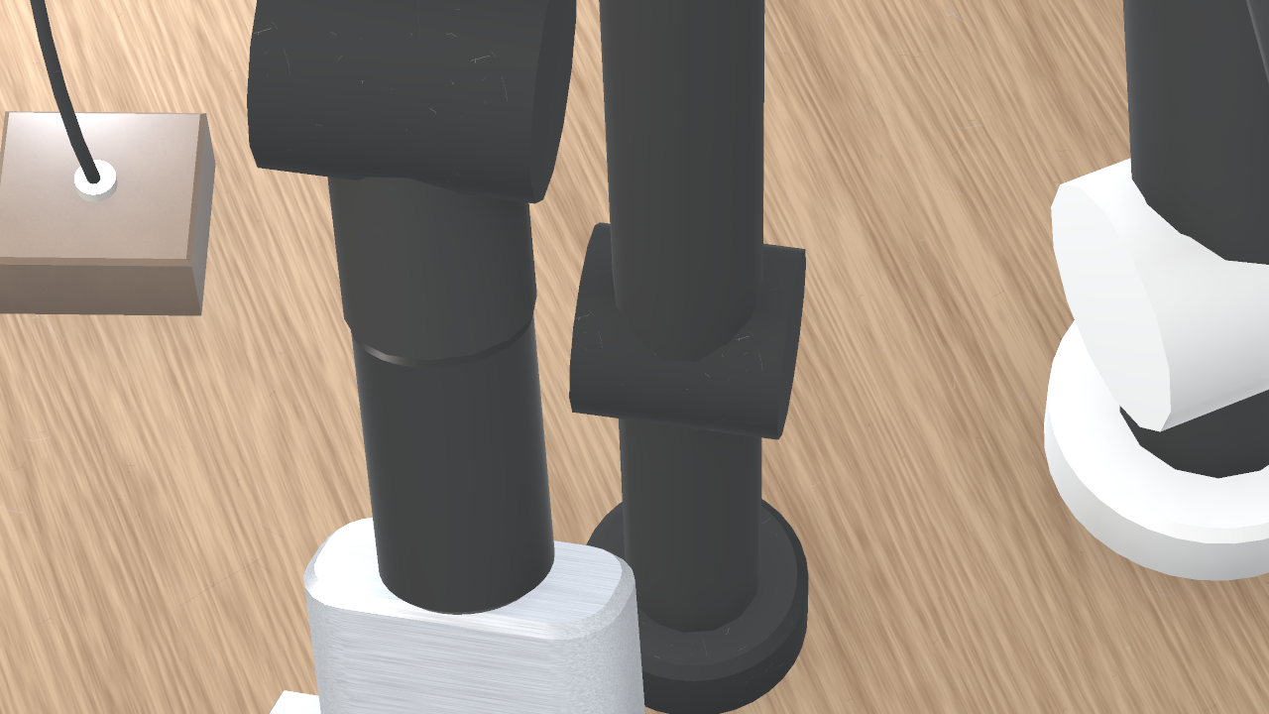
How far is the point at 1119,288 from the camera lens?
146.2cm

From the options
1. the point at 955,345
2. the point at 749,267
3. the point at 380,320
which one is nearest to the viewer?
the point at 380,320

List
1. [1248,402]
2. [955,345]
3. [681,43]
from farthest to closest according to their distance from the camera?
1. [955,345]
2. [1248,402]
3. [681,43]

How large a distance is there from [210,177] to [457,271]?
2.067ft

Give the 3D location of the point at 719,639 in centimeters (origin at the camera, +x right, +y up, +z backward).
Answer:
(2.9, -9.8, -151.7)

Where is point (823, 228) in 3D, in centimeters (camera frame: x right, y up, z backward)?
(7.1, 4.8, -164.8)

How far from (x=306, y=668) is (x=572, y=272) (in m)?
0.191

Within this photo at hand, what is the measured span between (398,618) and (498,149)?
0.152 m

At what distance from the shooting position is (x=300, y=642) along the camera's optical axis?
1559 mm

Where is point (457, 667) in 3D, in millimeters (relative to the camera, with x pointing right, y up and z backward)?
(-45, -79, -1104)

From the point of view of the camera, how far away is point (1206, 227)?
143.5cm

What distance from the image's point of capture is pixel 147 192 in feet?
5.304

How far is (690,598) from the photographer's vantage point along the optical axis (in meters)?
1.498

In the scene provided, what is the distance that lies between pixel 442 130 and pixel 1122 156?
2.292 feet

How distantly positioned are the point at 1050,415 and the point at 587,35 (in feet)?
0.846

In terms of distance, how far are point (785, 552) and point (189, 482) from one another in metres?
0.225

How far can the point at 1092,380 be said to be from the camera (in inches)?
61.77

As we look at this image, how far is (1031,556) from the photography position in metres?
1.571

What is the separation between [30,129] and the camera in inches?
64.29

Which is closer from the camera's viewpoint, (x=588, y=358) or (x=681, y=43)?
(x=681, y=43)

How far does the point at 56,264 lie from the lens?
160.3 centimetres

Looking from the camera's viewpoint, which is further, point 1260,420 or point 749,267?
point 1260,420
